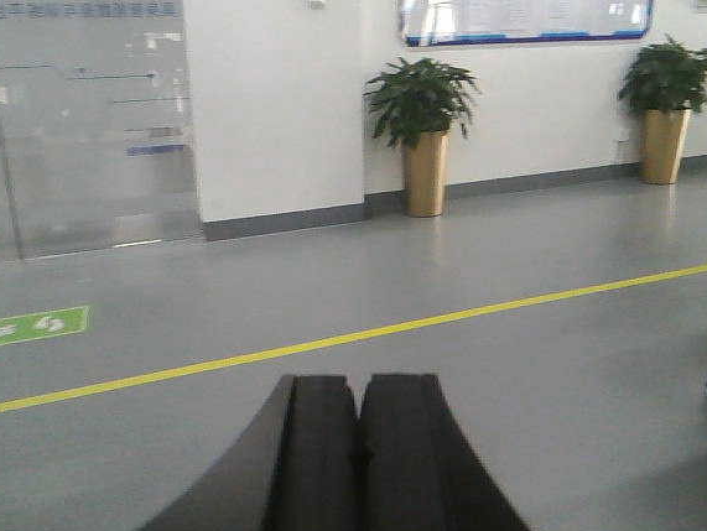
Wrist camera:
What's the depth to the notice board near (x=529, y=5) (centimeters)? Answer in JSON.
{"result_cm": 387.5}
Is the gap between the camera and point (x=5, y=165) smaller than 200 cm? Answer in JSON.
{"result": false}
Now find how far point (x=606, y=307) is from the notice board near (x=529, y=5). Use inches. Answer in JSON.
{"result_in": 89.2}
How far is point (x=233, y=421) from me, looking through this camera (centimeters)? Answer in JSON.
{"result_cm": 187.3}
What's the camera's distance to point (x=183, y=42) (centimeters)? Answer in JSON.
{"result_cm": 342.2}
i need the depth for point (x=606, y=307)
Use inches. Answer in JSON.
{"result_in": 100.3}
